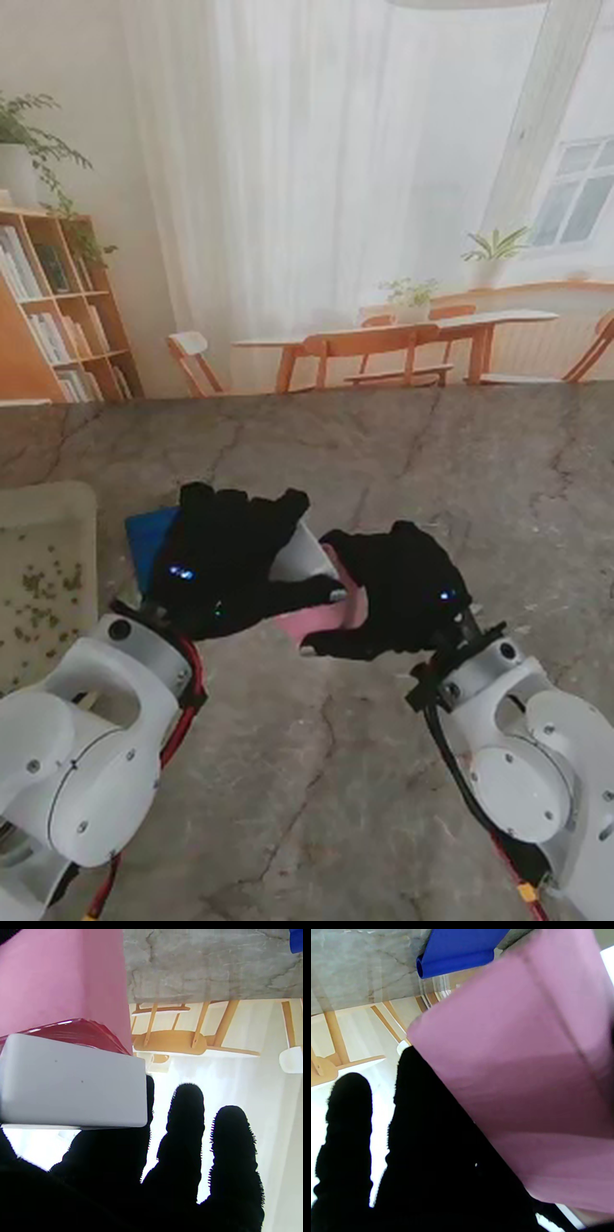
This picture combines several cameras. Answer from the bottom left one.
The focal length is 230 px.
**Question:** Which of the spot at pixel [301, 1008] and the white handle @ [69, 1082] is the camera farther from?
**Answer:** spot at pixel [301, 1008]

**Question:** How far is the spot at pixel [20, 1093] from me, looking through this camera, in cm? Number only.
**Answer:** 6.7

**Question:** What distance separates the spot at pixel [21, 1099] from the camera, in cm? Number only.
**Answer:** 6.7

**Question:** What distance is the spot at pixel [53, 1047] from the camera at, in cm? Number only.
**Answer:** 7.6

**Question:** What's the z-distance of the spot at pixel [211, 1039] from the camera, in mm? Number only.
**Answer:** 497

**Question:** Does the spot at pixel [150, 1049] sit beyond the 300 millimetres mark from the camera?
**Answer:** Yes.

